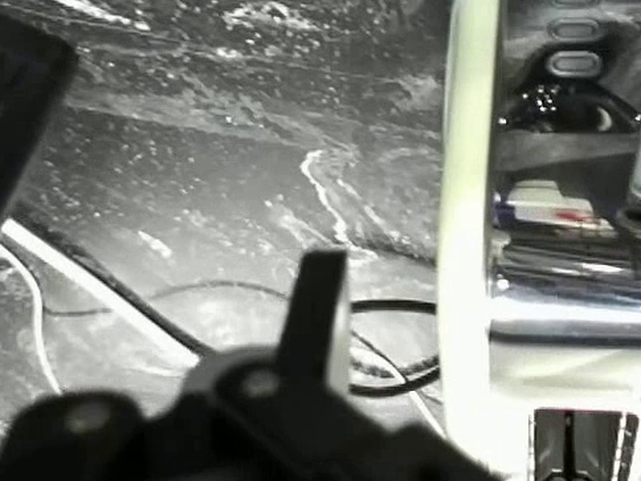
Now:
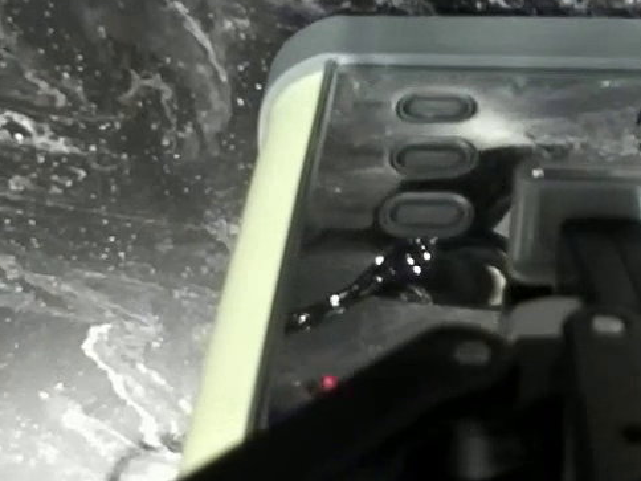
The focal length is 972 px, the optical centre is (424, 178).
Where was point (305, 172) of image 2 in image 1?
[497, 41]
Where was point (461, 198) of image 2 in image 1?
[594, 54]
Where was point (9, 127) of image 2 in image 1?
[271, 13]
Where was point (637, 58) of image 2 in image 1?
out of view
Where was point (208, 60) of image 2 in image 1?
out of view
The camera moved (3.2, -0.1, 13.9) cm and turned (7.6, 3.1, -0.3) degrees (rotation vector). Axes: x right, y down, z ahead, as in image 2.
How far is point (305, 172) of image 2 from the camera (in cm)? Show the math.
Match in image 1: (497, 41)
Lens distortion: small
With the camera's turn undone = (497, 41) rotated by (-7.6, -3.1, 0.3) degrees = (444, 171)
Shift in x = 444 - 305 = 139 px
Pixels from centre = 444 - 424 = 20 px
Depth = (focal length * move right - pixels from centre * move ahead) / shift = (972 * 3.2 - 20 * 13.9) / 139 = (3110.4 - 278) / 139 = 2832.4 / 139 = 20.4 cm
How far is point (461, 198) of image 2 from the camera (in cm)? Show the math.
Match in image 1: (594, 54)
Lens distortion: small
With the camera's turn undone = (594, 54) rotated by (-7.6, -3.1, 0.3) degrees = (539, 185)
Shift in x = 539 - 461 = 78 px
Pixels from centre = 539 - 424 = 115 px
Depth = (focal length * move right - pixels from centre * move ahead) / shift = (972 * 3.2 - 115 * 13.9) / 78 = (3110.4 - 1598.5) / 78 = 1511.9 / 78 = 19.4 cm
